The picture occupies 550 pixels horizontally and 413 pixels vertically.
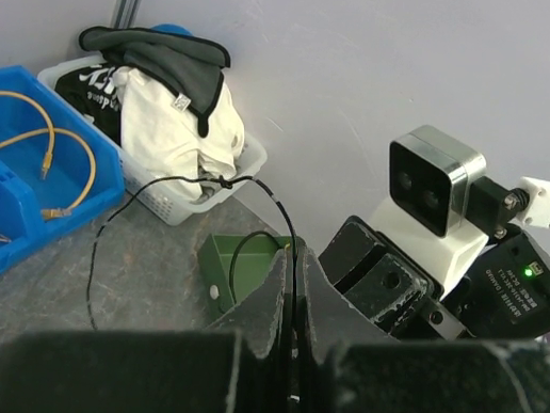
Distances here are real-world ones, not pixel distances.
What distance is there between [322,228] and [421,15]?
441 mm

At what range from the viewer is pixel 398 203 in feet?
0.705

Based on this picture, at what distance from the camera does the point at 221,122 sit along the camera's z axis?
764 millimetres

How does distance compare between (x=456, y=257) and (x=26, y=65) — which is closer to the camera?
(x=456, y=257)

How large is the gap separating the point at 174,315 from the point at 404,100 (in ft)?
1.635

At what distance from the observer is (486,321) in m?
0.229

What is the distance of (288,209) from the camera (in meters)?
0.885

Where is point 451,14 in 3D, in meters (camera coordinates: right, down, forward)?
(0.257, -0.279, 0.586)

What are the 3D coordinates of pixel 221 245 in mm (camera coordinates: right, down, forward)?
(-91, 67, 724)

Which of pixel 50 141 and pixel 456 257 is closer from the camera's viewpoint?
pixel 456 257

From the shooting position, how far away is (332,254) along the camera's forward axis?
0.211 meters

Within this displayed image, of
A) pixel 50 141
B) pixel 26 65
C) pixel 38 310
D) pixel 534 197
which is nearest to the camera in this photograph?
pixel 534 197

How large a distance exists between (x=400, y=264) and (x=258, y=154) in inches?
25.91

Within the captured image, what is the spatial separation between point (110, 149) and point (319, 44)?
14.77 inches

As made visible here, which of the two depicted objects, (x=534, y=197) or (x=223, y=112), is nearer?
(x=534, y=197)

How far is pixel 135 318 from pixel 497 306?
51.1 cm

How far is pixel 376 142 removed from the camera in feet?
2.388

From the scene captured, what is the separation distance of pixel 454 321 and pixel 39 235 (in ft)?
1.760

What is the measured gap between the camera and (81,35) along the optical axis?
764mm

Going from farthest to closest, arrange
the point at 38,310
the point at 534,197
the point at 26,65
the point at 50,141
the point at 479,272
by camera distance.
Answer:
the point at 26,65
the point at 50,141
the point at 38,310
the point at 479,272
the point at 534,197

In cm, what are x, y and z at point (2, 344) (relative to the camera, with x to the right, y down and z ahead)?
(-32.4, 16.4, 51.3)

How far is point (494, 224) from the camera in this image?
18.2cm

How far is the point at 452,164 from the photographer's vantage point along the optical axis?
0.592ft
